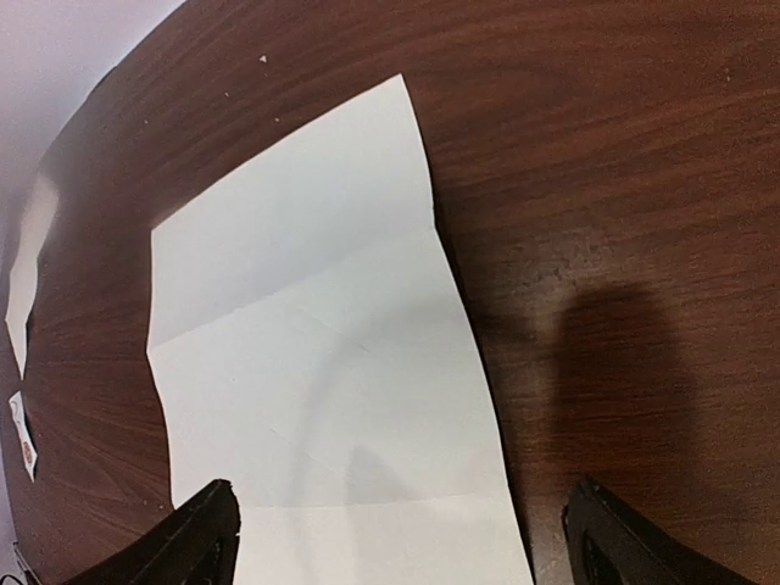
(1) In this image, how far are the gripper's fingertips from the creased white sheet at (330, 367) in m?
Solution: I'd put it at 0.077 meters.
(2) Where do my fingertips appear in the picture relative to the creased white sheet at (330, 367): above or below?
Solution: In the picture, the fingertips are below the creased white sheet at (330, 367).
